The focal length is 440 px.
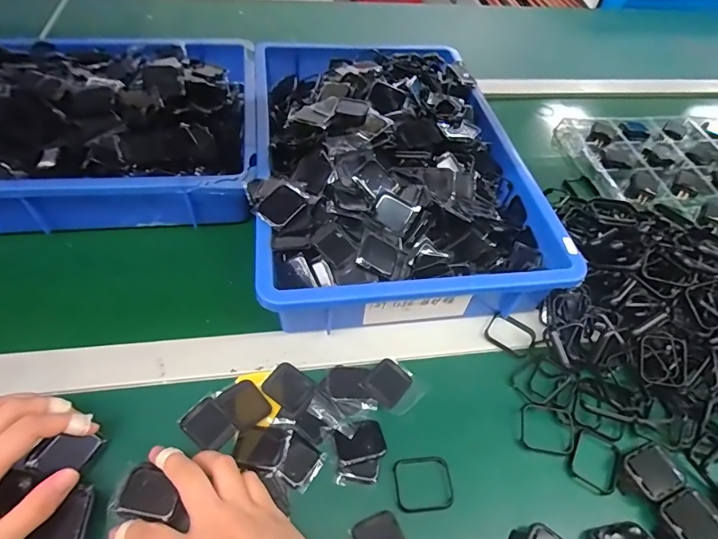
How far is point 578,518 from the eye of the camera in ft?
1.098

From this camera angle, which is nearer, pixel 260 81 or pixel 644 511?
pixel 644 511

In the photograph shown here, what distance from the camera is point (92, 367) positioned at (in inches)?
14.69

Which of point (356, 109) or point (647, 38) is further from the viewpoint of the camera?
point (647, 38)

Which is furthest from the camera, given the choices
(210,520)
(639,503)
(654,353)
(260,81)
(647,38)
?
(647,38)

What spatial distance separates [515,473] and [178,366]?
29.7 cm

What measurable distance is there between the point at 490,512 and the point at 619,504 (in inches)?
4.11

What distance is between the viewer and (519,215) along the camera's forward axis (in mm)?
474

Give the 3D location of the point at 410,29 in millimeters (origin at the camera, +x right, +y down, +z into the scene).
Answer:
(134, -627, 1139)

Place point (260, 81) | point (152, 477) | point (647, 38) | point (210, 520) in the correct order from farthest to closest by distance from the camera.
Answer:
point (647, 38), point (260, 81), point (152, 477), point (210, 520)

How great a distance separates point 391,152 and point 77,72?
1.196ft

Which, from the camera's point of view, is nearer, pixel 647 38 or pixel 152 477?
pixel 152 477

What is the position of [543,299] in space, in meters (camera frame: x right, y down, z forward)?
(0.185, 0.030, 0.436)

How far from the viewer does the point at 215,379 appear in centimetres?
37.5

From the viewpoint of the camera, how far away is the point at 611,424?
0.377m

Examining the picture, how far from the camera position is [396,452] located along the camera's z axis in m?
0.348

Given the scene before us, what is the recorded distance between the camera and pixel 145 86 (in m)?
0.509

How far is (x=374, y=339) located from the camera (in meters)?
0.410

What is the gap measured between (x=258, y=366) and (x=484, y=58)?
114.7 centimetres

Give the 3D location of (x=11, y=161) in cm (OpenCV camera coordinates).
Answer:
(-33.7, -10.4, 42.3)

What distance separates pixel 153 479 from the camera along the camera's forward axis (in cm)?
31.2

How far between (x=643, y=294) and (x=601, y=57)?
1.023 m

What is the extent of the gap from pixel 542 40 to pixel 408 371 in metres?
1.137
